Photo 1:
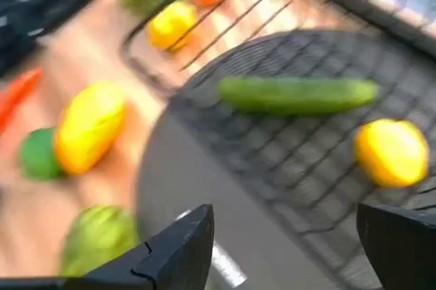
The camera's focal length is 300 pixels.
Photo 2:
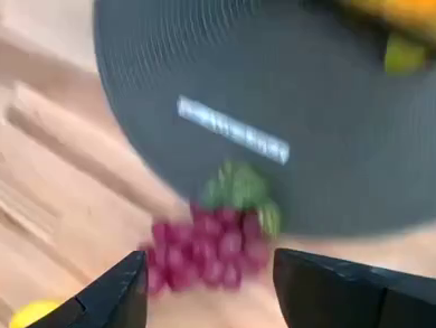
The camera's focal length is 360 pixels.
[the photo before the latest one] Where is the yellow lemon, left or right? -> right
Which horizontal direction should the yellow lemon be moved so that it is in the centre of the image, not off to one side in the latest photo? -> right
